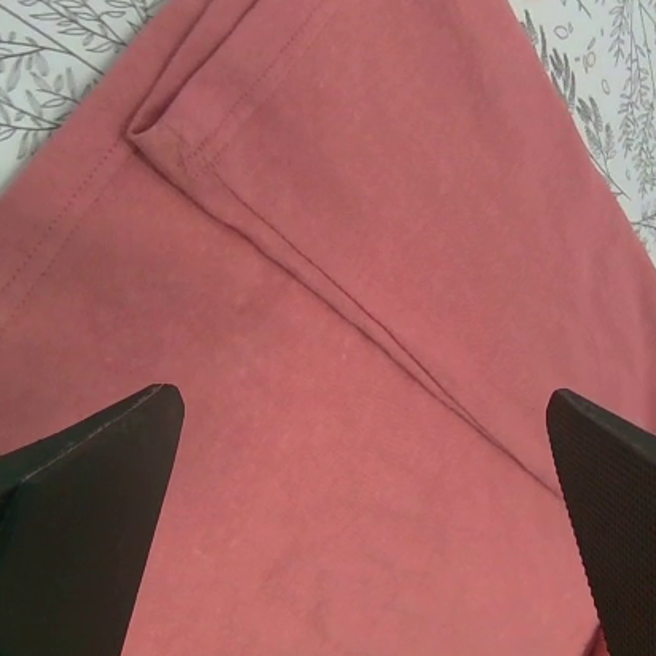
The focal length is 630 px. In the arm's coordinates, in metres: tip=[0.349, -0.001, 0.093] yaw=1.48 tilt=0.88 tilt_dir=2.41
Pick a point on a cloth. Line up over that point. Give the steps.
Cloth: at (325, 210)
Where the gripper would land: (226, 338)
Gap right in the image ≈ 0.037 m
Gap up in the image ≈ 0.042 m
Image right, in the arm's axes = (cos(yaw), sin(yaw)) = (cos(1.48), sin(1.48)) = (0.091, 0.996)
Image up, in the arm's axes = (-sin(yaw), cos(yaw)) = (-0.996, 0.091)
Move = gap right × image right + gap up × image up = 0.037 × (0.091, 0.996) + 0.042 × (-0.996, 0.091) = (-0.038, 0.041) m
Target = tip + move = (0.349, -0.001) + (-0.038, 0.041) = (0.311, 0.040) m
Distance to move = √((-0.038)² + 0.041²) = 0.056 m
Already lined up (within 0.02 m)? 0.056 ≥ 0.02, so no
